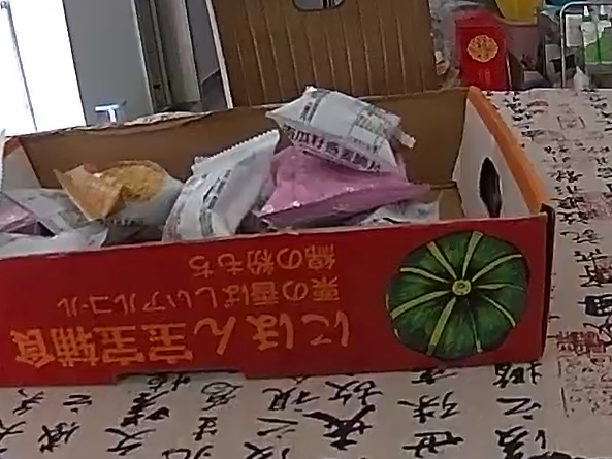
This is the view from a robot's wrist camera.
To grasp the white printed packet near column 334, row 125, the gripper must open about 3.0 centimeters.
The maximum extent of the white printed packet near column 334, row 125 is roughly 5.3 centimeters.
The distance from the white snack packet near column 225, row 185 to the white printed packet near column 334, row 125 is 5.8 centimeters.
When the white snack packet near column 225, row 185 and the shallow red cardboard box are compared by camera distance, the farther is the white snack packet.
The camera is separated from the white printed packet near column 334, row 125 by 33.2 centimeters.
